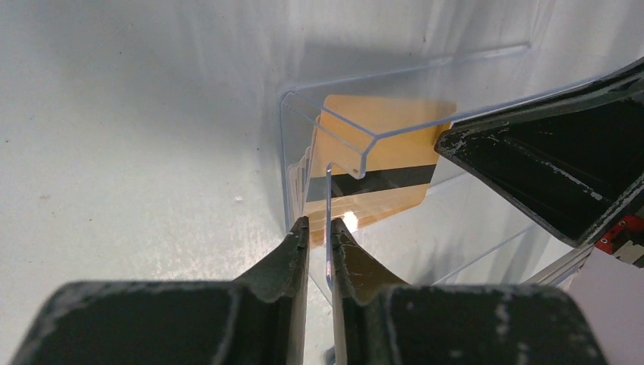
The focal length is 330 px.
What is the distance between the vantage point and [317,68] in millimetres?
144

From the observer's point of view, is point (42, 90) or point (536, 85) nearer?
point (42, 90)

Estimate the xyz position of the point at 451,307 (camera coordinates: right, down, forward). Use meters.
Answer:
(0.013, 0.012, 0.032)

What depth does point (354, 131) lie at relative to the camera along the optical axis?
0.525 feet

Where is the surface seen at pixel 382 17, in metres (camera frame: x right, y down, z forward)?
(0.027, -0.076, 0.150)

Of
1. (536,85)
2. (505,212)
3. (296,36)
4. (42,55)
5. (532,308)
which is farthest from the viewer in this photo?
(505,212)

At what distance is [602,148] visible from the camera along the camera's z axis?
0.436 feet

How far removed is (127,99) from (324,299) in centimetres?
17.6

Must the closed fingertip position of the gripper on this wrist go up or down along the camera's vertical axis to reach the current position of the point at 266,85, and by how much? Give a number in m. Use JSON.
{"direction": "up", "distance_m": 0.059}

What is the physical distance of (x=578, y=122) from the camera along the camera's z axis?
0.447 ft

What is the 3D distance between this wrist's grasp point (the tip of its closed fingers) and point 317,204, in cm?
2.0

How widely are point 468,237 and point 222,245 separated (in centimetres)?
23.9

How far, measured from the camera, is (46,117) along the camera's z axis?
102mm

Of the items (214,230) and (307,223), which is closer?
(307,223)

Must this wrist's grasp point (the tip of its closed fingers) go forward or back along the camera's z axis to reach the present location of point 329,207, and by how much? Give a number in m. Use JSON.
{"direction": "forward", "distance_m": 0.023}

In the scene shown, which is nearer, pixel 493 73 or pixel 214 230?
pixel 214 230

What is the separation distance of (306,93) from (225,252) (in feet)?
0.29

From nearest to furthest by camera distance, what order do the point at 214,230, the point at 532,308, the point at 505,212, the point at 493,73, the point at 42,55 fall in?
1. the point at 532,308
2. the point at 42,55
3. the point at 214,230
4. the point at 493,73
5. the point at 505,212

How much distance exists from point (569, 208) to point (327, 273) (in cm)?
13.6

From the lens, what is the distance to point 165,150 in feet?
0.41

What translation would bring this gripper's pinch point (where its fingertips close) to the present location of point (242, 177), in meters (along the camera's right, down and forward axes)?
(-0.036, -0.022, 0.000)

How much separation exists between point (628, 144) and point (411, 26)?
0.341ft

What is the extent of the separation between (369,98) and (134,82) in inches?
4.11

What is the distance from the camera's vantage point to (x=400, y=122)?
0.18m

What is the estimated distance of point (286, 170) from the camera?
6.33 inches

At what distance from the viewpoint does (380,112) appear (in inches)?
6.76

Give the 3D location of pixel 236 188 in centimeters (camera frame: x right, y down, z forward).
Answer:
(-4.0, 0.3, 15.1)
